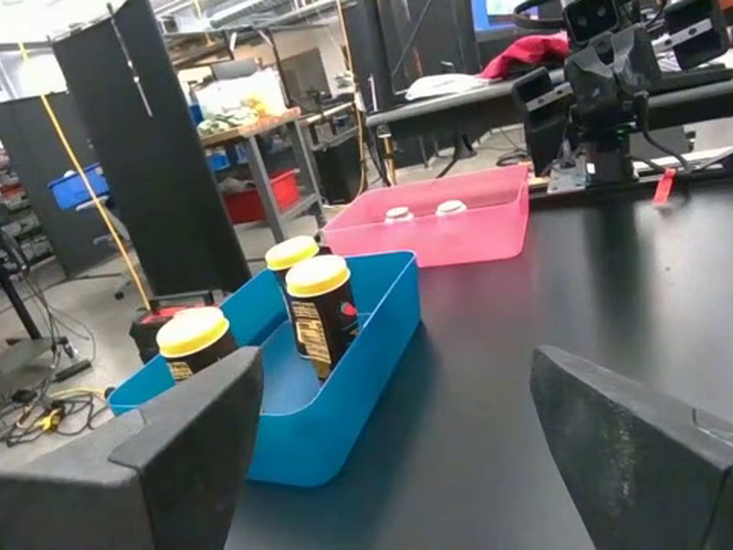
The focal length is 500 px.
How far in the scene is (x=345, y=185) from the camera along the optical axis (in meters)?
4.118

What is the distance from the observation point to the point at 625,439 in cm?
7.6

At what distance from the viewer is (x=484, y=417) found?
349 millimetres

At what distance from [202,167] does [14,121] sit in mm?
2620

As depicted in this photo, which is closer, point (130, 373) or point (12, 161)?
point (130, 373)

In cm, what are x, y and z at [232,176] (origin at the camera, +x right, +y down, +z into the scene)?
(-94.4, -69.5, 347.5)

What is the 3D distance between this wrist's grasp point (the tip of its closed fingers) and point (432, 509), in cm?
21.7

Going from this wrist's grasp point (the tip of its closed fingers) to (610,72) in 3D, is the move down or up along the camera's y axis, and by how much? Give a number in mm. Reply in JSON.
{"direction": "up", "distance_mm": 205}

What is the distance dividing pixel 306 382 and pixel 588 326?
0.250 m

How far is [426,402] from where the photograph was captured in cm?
38.1

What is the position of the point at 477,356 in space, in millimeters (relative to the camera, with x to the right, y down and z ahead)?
(93, 69, 419)

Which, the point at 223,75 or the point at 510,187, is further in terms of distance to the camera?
the point at 223,75

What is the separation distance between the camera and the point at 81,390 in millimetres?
2619

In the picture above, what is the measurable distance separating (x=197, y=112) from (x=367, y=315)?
299.4 cm

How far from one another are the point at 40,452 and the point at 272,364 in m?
2.263

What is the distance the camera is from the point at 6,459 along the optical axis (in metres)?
2.182

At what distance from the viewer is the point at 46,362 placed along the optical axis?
303.2 cm

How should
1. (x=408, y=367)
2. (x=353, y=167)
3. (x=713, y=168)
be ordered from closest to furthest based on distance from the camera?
(x=408, y=367)
(x=713, y=168)
(x=353, y=167)

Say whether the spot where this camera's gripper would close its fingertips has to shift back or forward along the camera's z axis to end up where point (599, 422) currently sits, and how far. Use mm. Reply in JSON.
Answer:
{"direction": "back", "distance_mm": 27}

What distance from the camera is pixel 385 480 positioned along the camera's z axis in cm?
31.9

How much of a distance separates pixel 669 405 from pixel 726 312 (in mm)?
385

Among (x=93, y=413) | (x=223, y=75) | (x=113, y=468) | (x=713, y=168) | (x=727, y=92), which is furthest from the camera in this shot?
(x=223, y=75)

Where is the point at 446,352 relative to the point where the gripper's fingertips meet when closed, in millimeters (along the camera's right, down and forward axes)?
(63, 48, 330)

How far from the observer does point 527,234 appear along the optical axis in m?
0.637

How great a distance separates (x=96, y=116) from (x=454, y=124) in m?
2.670

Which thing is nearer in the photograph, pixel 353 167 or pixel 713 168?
pixel 713 168

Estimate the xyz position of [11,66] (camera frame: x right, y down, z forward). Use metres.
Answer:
(-3.441, -2.021, 4.682)
